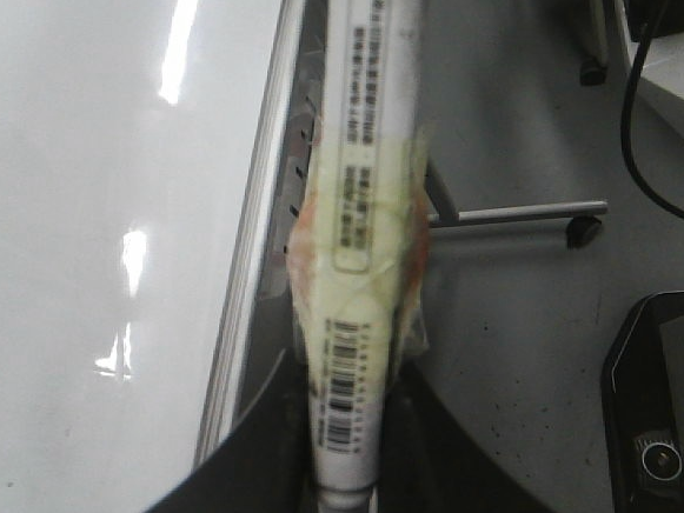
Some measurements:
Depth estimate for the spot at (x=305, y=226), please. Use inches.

4.0 in

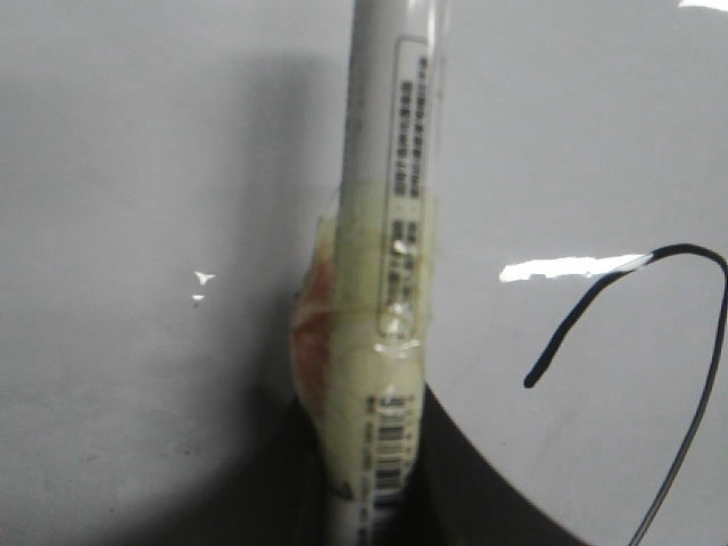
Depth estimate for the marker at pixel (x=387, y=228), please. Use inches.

3.3 in

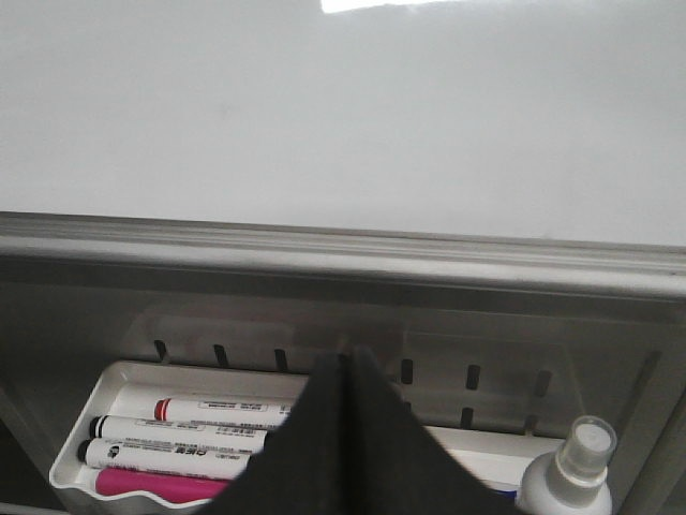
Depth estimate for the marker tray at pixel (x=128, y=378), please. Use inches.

13.7 in

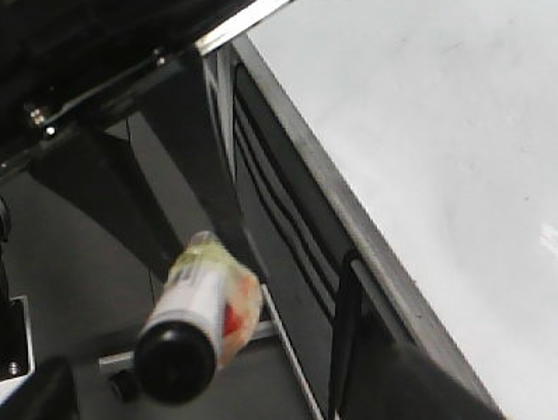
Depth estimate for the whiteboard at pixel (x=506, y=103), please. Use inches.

17.7 in

